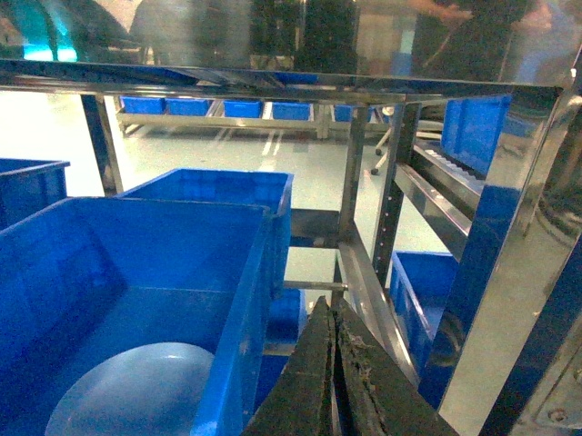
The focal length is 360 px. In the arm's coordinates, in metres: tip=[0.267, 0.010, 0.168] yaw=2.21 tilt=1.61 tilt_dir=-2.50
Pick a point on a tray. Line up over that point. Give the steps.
Tray: at (137, 391)
Spot straight below the gripper: below the picture
Offset right in the picture ≈ -0.195 m
Offset up in the picture ≈ 0.204 m
Picture right, in the arm's axes = (cos(yaw), sin(yaw)) = (cos(2.21), sin(2.21)) = (-0.597, 0.803)
Picture up, in the arm's axes = (-sin(yaw), cos(yaw)) = (-0.803, -0.597)
Move = offset right × picture right + offset up × picture up = -0.195 × (-0.597, 0.803) + 0.204 × (-0.803, -0.597) = (-0.047, -0.278) m
New position = tip + move = (0.267, 0.010) + (-0.047, -0.278) = (0.220, -0.268) m
Length of the move = √((-0.047)² + (-0.278)²) = 0.282 m
Already lined up (within 0.02 m)? 0.282 ≥ 0.02, so no
